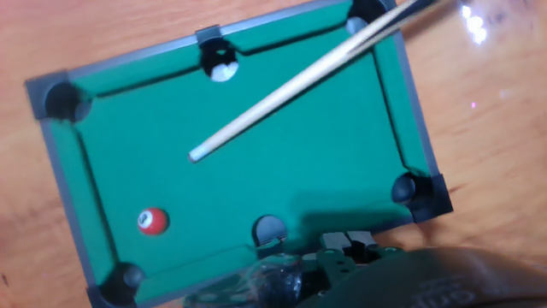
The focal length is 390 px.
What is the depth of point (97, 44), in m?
0.429
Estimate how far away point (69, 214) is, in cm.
36.0
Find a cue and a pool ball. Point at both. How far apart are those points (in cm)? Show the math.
Cue: pixel (388, 24), depth ~ 35.2 cm
Pool ball: pixel (152, 217), depth ~ 35.6 cm
Offset in the image plane ~ 27.8 cm
Depth offset = 35.6 - 35.2 = 0.4 cm
Straight-line distance = sqrt(offset in the image plane**2 + depth offset**2) = sqrt(27.8**2 + 0.4**2) = 27.8 cm
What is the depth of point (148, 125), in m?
0.378
